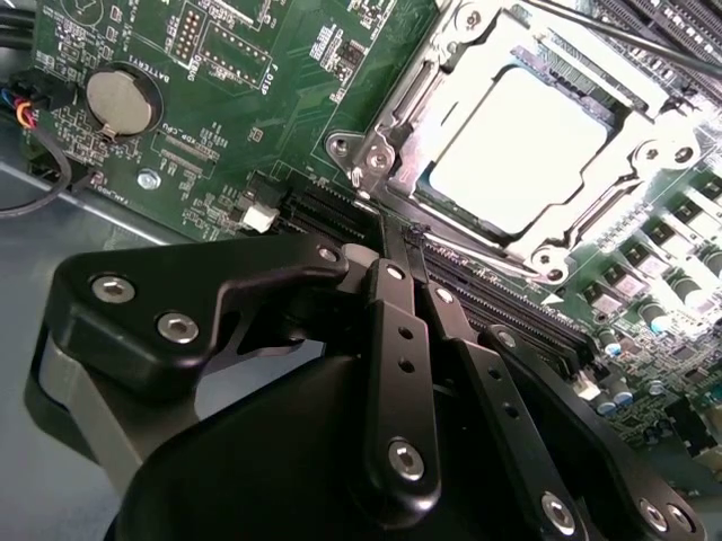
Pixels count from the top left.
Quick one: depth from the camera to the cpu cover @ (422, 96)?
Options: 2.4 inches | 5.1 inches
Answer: 5.1 inches
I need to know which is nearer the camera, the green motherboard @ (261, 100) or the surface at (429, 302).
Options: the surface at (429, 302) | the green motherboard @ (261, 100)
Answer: the surface at (429, 302)
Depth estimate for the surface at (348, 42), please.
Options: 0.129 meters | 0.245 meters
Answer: 0.129 meters
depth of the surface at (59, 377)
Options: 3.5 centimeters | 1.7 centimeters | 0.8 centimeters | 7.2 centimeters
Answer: 7.2 centimeters
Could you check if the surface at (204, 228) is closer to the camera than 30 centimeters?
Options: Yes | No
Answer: Yes
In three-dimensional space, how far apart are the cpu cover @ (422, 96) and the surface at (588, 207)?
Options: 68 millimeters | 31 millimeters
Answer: 68 millimeters
